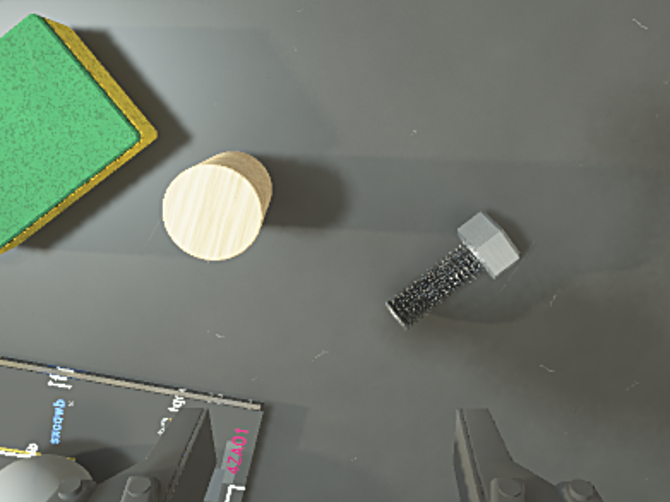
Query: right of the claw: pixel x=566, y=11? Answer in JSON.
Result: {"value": true}
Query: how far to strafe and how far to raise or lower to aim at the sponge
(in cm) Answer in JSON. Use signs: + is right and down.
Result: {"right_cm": -14.4, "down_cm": -5.8}
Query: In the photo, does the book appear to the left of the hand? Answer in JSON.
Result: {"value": true}
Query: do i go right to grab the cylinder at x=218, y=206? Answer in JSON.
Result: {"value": false}
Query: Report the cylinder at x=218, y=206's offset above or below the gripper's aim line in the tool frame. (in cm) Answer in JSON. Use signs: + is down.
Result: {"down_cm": -3.8}
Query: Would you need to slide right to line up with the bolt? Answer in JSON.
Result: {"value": true}
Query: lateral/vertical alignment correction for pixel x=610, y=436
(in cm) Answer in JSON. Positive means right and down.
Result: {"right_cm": 16.7, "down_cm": 14.1}
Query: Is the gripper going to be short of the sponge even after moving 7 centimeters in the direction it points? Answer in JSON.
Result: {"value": true}
